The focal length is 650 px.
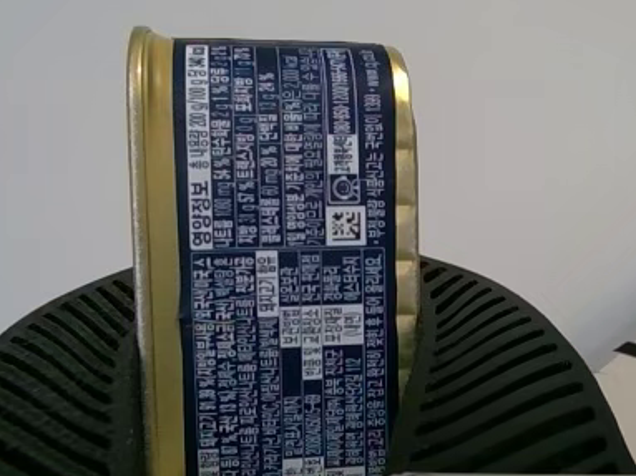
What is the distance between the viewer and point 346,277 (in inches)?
4.14

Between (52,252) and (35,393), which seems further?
(52,252)

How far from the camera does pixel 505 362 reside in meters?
0.097

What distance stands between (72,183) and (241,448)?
17.74 inches

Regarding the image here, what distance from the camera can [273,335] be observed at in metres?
0.104

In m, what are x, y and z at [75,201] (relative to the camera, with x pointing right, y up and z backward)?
(-0.190, 0.028, -0.513)

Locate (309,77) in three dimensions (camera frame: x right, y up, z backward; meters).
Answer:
(-0.001, 0.026, -0.104)

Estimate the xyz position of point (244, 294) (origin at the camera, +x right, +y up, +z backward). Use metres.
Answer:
(-0.012, -0.009, -0.103)

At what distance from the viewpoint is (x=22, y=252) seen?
0.503 m

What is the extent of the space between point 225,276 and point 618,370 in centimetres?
72.3

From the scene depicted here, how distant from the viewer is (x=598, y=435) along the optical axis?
0.269ft

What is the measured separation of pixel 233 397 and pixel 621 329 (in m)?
0.817

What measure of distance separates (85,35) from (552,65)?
1.546ft

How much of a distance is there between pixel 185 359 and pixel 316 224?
0.097 feet

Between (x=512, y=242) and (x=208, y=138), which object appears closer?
(x=208, y=138)

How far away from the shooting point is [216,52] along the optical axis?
10.2 cm

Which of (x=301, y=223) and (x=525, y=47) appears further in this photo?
(x=525, y=47)

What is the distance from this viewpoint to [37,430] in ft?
0.274

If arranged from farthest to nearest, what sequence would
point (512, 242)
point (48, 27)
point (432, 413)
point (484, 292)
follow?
1. point (512, 242)
2. point (48, 27)
3. point (484, 292)
4. point (432, 413)

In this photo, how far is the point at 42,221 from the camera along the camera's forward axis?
1.661 feet

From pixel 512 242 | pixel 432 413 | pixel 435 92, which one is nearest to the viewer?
pixel 432 413

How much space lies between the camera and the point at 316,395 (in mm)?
105

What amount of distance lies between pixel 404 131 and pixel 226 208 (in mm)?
31
